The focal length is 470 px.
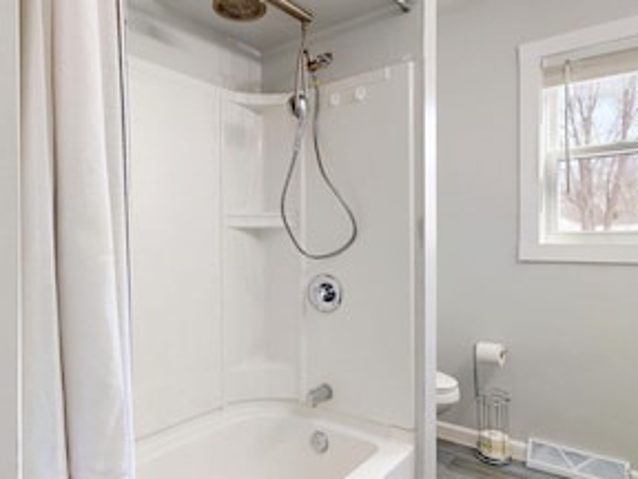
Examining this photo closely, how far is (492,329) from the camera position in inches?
106

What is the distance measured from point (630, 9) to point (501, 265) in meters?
1.25

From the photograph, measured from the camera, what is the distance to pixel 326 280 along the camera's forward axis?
208 cm

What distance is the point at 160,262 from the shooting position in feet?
5.84

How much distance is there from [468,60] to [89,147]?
8.33 feet

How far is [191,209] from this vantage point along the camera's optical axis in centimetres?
191

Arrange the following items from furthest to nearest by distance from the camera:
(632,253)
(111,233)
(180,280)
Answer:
(632,253)
(180,280)
(111,233)

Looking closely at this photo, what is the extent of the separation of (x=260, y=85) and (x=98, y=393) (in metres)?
1.97

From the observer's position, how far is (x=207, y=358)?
1971mm

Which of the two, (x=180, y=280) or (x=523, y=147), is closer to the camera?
(x=180, y=280)

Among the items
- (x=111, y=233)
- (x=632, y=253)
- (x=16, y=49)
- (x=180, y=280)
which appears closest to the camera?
(x=16, y=49)

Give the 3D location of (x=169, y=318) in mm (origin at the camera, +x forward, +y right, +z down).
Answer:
(1820, -631, 321)

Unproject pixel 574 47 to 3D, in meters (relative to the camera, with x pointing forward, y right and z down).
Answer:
(2.49, 1.13, -0.89)

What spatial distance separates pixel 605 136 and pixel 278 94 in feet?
5.09

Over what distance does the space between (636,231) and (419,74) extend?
1.33 m

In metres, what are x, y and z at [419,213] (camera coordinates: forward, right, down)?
(1.88, 0.34, -0.09)

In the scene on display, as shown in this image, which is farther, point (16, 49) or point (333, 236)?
point (333, 236)

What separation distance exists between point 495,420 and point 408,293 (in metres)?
1.20

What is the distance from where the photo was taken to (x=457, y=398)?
2455 mm

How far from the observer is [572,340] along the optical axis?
2.53 m

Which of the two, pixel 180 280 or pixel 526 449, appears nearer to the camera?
pixel 180 280

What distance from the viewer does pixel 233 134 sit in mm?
2084

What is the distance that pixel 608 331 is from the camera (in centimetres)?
245
